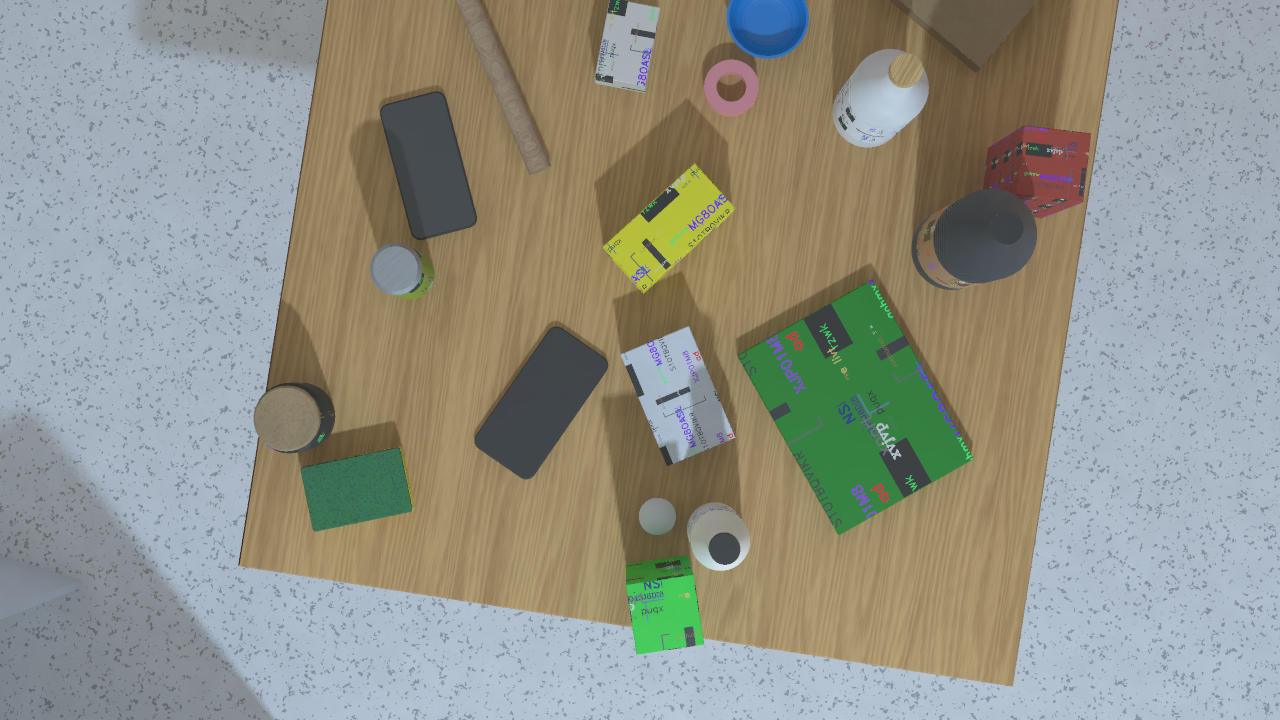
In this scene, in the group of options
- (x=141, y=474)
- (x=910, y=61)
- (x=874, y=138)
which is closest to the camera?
(x=910, y=61)

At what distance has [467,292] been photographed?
2.117 metres

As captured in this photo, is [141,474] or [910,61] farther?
[141,474]

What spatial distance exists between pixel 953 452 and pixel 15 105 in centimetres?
170.3

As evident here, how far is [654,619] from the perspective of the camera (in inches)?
75.40

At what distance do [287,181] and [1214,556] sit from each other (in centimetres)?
156.4

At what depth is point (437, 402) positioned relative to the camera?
211.6 centimetres

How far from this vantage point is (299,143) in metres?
3.067

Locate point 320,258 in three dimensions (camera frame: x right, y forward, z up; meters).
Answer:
(-0.345, 2.116, 0.109)

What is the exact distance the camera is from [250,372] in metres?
3.064

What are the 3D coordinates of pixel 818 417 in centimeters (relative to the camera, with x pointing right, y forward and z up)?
(19.1, 209.8, -6.1)

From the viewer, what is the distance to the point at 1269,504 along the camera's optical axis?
3.070m

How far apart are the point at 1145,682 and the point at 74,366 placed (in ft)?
5.724

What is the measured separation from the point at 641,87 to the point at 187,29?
123.4 centimetres

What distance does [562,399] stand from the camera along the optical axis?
83.01 inches

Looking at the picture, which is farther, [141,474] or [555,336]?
[141,474]

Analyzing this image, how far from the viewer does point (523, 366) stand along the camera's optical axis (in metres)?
2.110

